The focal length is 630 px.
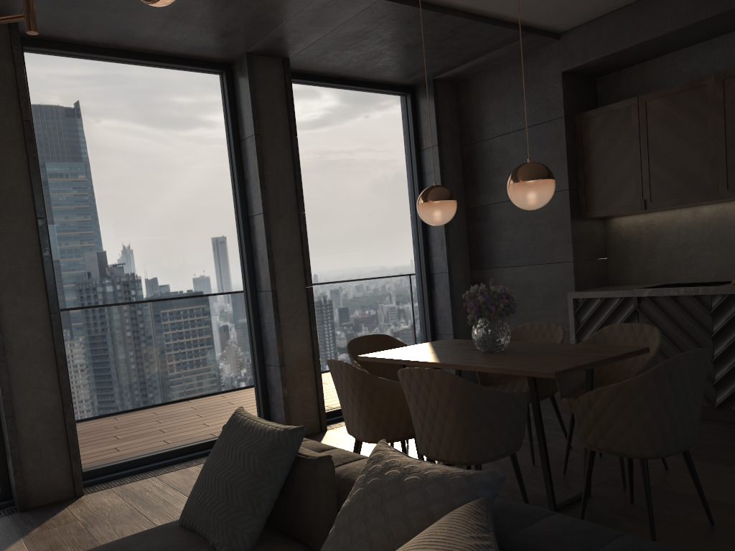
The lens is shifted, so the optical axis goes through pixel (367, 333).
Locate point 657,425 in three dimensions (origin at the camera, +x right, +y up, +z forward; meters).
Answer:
(1.19, -0.38, 2.61)

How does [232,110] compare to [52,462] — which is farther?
[232,110]

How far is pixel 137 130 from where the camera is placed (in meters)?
4.60

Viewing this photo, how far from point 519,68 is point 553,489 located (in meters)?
3.91

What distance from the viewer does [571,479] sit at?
11.8ft

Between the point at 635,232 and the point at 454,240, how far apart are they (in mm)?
1626

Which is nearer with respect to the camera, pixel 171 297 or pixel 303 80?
pixel 171 297

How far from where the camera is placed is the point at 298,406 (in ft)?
16.9

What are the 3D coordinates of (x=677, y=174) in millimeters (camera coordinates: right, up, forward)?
(2296, 1176, 4689)

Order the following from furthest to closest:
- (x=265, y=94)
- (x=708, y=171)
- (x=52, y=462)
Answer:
(x=265, y=94), (x=708, y=171), (x=52, y=462)

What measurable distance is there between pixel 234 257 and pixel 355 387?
2270 millimetres

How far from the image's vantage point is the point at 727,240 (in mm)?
4798

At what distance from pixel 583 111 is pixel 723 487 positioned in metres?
3.41

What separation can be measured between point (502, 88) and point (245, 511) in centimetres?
482

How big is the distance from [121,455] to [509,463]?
2.73 metres

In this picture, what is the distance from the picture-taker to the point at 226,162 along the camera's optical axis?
5.02 meters

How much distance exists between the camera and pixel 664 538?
277 cm

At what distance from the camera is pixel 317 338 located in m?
5.21

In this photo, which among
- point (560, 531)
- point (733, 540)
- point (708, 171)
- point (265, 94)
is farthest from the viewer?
point (265, 94)

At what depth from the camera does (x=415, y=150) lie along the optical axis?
6133 mm

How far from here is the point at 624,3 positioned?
466 centimetres

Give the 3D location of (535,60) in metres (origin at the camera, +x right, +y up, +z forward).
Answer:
(1.43, 2.31, 5.37)

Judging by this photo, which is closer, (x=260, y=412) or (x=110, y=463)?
(x=110, y=463)
